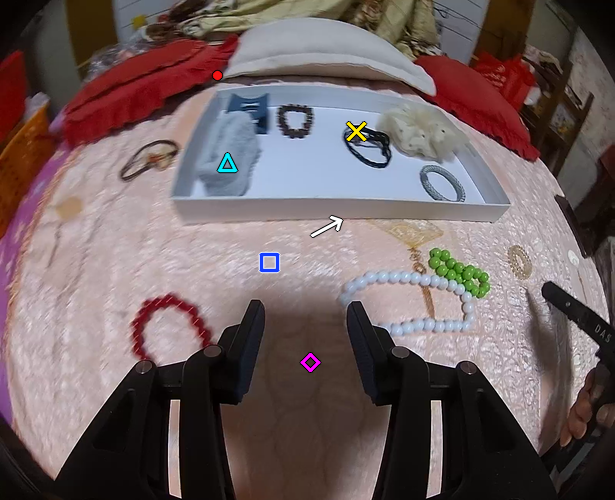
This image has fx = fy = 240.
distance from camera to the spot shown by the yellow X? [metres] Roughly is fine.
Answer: 0.24 m
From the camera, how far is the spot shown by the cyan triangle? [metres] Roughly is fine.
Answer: 0.16 m
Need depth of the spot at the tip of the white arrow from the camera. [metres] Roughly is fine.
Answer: 0.19 m
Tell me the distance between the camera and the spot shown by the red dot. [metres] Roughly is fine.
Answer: 0.28 m
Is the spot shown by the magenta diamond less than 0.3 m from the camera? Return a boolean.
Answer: true
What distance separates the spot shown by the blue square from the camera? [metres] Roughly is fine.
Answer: 0.17 m
